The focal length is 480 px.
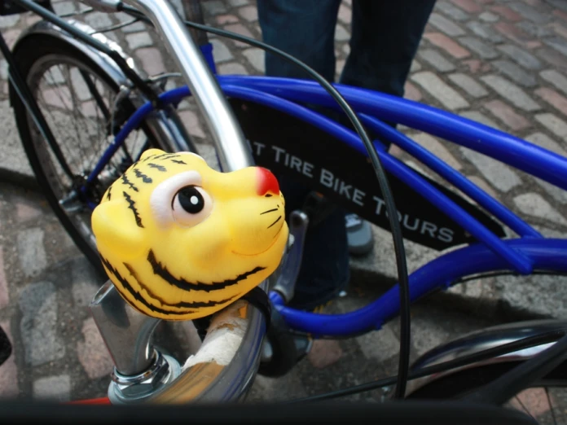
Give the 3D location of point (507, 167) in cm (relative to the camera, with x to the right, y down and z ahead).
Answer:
(100, -20, 211)

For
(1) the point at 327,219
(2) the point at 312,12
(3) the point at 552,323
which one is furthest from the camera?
(1) the point at 327,219

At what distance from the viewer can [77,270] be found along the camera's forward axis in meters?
1.76

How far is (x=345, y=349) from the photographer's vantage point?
161cm

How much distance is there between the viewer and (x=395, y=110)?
82 cm

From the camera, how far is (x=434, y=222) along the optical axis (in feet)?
3.04

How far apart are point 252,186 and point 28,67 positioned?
1288 mm

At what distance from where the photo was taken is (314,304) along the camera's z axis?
1450 mm

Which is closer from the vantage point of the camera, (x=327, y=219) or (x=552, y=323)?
(x=552, y=323)

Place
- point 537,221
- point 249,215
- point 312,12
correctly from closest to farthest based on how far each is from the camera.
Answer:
1. point 249,215
2. point 312,12
3. point 537,221

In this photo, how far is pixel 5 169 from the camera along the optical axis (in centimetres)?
199

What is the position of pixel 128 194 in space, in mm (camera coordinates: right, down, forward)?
(-146, -17, 452)

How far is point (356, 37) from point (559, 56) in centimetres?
210

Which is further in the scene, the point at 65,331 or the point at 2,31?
the point at 2,31

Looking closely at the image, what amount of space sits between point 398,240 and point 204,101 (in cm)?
31

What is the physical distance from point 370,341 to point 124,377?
117cm

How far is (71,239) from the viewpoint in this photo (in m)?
1.86

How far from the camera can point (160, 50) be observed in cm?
264

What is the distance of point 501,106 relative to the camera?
2412 millimetres

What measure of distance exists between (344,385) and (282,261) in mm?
1098

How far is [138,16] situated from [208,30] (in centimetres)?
19

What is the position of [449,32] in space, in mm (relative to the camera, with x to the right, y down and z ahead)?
(1023, -1108, 2914)

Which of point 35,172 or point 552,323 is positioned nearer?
point 552,323
